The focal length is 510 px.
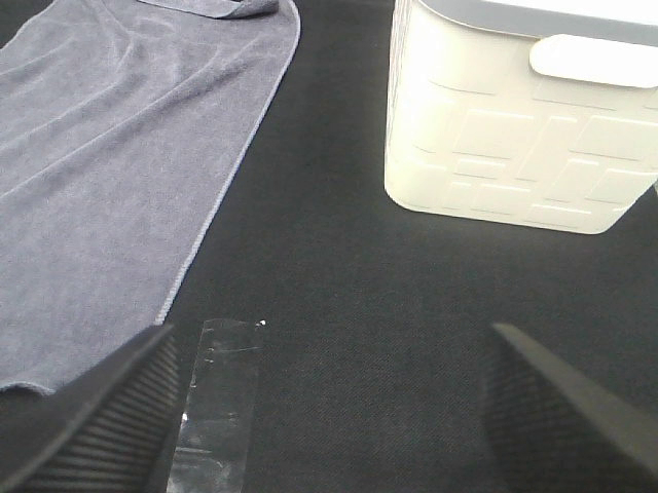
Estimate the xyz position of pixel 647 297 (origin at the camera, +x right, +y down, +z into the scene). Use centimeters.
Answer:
(24.5, 5.3, 40.0)

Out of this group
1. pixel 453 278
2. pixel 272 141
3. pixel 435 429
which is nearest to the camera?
pixel 435 429

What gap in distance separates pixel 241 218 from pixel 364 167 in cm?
12.5

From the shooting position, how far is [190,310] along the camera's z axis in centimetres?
36.3

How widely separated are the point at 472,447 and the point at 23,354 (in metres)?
0.290

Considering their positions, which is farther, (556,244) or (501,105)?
(556,244)

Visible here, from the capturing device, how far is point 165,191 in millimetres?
434

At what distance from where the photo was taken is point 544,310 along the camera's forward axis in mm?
386

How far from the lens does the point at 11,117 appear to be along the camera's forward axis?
0.477 m

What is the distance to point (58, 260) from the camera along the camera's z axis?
381 millimetres

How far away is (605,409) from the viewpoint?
0.079m

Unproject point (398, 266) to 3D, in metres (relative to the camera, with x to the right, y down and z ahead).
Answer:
(0.054, 0.030, 0.402)

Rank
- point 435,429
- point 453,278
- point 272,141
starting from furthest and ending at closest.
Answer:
point 272,141, point 453,278, point 435,429

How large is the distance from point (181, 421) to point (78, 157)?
0.257 metres

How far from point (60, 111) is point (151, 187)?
139 millimetres

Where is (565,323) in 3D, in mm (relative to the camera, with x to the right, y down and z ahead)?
(174, 69, 380)

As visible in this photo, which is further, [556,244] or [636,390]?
[556,244]

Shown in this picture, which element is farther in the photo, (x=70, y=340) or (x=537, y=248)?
(x=537, y=248)

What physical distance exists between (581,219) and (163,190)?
1.129ft

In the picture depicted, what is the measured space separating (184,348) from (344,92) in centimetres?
31.6

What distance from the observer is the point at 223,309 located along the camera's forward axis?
366mm

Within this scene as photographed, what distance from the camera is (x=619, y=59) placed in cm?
29.0

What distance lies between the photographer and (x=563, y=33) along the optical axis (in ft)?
0.935
